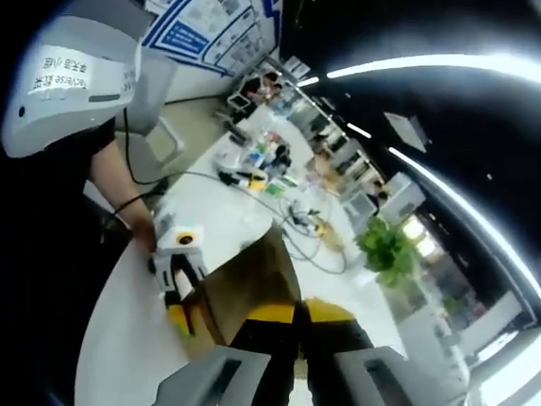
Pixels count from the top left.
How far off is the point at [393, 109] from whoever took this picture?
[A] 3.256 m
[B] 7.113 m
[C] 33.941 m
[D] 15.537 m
[A] 3.256 m
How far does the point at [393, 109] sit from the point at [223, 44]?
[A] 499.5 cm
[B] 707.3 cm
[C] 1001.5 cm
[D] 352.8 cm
[D] 352.8 cm
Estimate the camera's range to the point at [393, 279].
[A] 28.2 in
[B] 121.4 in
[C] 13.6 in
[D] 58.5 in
[A] 28.2 in
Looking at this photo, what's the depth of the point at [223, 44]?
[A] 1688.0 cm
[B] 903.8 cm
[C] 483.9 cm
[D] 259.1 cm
[D] 259.1 cm
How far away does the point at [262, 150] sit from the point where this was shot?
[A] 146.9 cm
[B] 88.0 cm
[B] 88.0 cm
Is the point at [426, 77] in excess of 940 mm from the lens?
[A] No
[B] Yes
[B] Yes
